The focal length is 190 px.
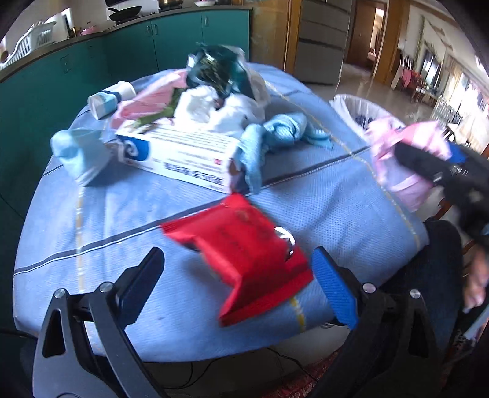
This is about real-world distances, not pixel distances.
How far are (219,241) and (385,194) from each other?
0.188 metres

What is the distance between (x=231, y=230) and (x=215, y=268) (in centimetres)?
2.4

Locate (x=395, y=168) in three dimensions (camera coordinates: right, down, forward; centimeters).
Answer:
(11.3, -2.0, 9.8)

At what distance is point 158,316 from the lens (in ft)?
0.328

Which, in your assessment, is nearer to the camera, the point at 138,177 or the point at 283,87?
the point at 138,177

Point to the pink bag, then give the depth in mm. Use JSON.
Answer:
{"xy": [394, 171], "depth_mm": 99}

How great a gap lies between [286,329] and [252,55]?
6.257 feet

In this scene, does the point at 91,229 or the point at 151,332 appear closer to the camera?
the point at 151,332

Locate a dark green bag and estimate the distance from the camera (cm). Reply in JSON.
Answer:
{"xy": [220, 70], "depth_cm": 14.9}

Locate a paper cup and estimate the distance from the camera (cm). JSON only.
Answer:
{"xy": [110, 98], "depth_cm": 25.3}

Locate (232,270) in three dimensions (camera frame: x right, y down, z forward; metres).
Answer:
(-0.002, 0.036, 0.088)

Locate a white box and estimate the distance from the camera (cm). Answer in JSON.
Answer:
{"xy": [183, 156], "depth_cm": 14.6}

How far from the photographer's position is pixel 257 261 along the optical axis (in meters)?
0.095

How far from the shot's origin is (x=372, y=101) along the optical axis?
1.640m

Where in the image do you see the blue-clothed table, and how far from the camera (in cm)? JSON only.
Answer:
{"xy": [122, 220], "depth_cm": 14.3}

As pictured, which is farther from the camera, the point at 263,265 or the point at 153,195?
the point at 153,195

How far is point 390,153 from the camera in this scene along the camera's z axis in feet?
0.317

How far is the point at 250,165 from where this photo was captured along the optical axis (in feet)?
0.423

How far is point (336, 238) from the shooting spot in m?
0.134

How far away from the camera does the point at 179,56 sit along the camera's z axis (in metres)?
1.233

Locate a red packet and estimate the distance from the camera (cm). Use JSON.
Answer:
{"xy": [240, 244], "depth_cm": 10.2}

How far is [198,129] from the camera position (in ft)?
0.520

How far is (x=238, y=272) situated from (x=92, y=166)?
0.170m
